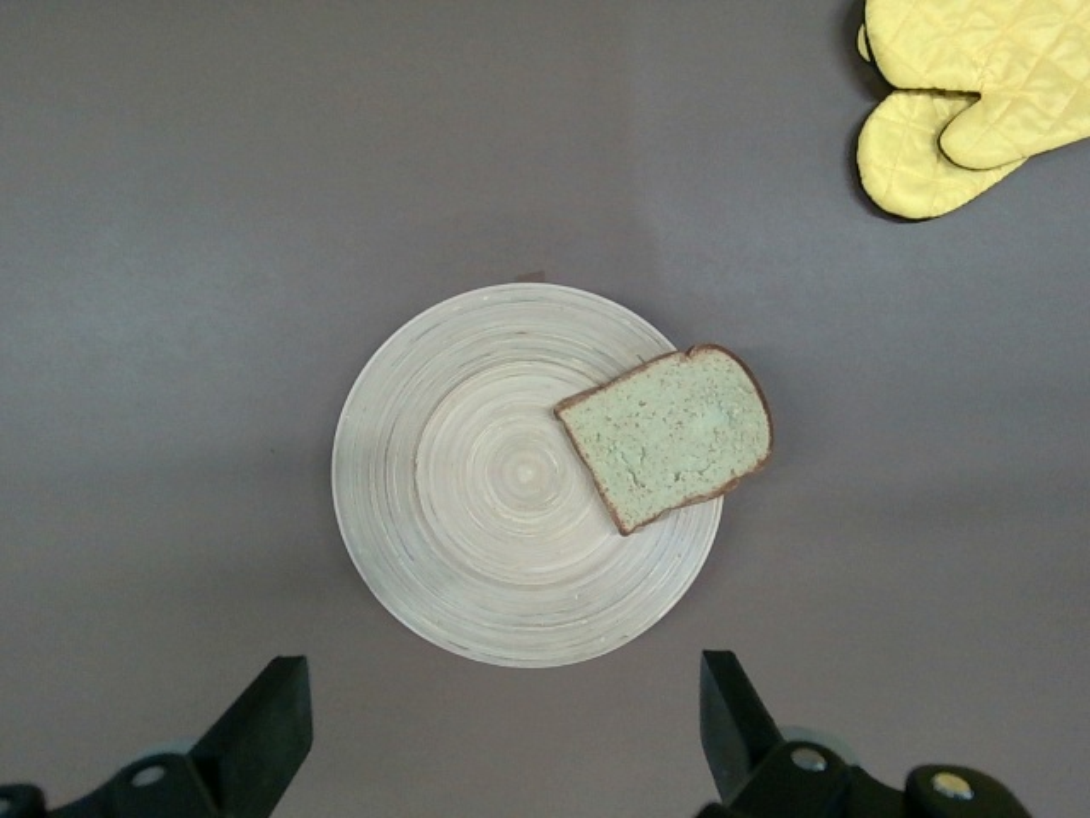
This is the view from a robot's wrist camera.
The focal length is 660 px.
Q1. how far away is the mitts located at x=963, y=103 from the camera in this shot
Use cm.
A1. 49.2 centimeters.

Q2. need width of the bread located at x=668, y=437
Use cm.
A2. Maybe 14.0 centimeters.

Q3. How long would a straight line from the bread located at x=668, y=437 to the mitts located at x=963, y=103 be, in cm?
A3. I'd say 33.6 centimeters.

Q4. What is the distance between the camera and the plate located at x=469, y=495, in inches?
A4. It's about 21.0 inches away.

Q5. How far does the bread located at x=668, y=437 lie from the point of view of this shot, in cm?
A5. Approximately 48.8 centimeters.

